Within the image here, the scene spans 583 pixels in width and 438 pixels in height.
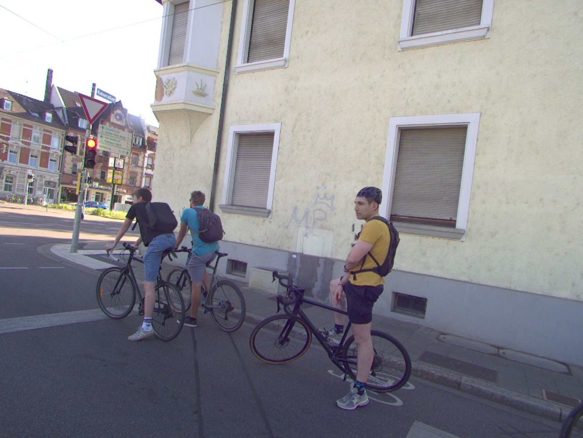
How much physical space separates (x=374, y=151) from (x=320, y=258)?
229 cm

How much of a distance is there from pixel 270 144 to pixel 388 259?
5.81 meters

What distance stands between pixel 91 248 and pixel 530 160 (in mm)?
11655

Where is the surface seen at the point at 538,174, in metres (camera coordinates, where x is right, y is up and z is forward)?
(3.84, 0.66, 5.61)

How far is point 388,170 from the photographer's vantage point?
682cm

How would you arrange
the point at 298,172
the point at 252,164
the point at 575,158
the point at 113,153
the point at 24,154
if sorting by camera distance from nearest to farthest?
the point at 575,158, the point at 298,172, the point at 252,164, the point at 113,153, the point at 24,154

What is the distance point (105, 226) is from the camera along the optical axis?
23.0 m

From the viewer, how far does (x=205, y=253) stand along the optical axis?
5.00 meters

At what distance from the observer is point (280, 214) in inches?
316

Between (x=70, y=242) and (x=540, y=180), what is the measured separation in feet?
43.7

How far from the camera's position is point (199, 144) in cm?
948

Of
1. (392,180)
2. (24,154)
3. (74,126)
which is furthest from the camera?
(74,126)

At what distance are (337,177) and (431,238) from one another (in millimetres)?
2176

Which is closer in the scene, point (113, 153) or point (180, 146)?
point (180, 146)

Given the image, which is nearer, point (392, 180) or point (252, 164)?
point (392, 180)

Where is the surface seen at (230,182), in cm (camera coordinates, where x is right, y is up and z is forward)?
(-152, 86, 891)

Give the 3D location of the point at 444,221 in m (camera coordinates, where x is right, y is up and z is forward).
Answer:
(2.74, -0.05, 6.43)

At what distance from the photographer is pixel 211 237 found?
493 centimetres

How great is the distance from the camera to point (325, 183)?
7.48 meters

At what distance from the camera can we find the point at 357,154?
23.5 feet

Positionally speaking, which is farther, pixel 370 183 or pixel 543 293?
pixel 370 183

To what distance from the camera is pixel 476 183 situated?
6040mm

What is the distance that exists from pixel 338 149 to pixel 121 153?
281 inches
